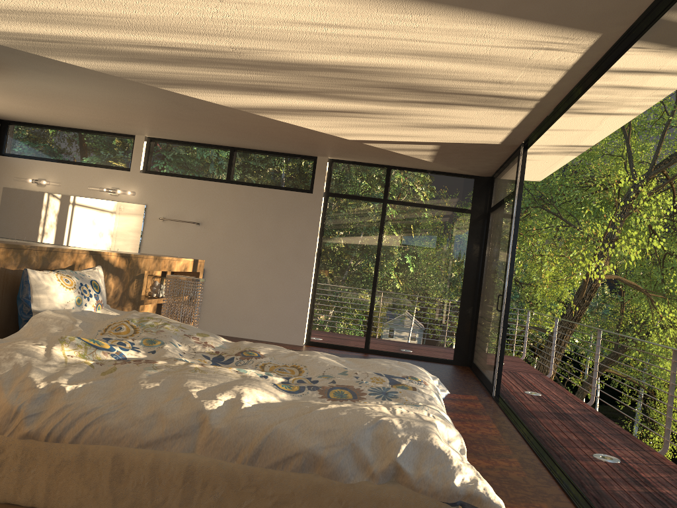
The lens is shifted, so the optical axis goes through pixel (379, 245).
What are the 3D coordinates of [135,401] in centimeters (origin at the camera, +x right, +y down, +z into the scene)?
(-74, 47, 177)

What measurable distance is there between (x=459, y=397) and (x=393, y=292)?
94.5 inches

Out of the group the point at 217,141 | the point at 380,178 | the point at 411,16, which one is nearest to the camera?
the point at 411,16

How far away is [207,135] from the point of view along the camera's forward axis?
6674mm

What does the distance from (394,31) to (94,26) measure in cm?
147

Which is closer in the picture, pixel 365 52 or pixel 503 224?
pixel 365 52

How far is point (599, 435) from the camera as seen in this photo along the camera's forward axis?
458cm

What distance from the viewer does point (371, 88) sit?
12.9 feet

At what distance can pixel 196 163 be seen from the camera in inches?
308

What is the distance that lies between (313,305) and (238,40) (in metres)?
4.98

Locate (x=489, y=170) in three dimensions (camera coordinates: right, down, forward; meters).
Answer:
(1.37, -0.92, 7.26)

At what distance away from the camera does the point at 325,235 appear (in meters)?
7.72

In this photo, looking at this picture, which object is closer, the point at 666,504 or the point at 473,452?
the point at 666,504

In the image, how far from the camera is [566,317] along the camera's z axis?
1052cm

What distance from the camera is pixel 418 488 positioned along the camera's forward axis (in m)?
1.63

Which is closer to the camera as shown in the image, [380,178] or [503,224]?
[503,224]

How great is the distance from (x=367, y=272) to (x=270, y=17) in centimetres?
510

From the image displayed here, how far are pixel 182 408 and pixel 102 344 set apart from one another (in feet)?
2.31

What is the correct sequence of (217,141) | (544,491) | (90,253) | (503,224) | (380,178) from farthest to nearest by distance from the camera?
(380,178) → (217,141) → (503,224) → (90,253) → (544,491)

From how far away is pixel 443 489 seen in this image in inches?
63.6

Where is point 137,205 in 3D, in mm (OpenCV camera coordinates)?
(-3181, -525, 7696)

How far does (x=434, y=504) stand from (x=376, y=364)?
1.34 meters

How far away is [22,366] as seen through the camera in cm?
183
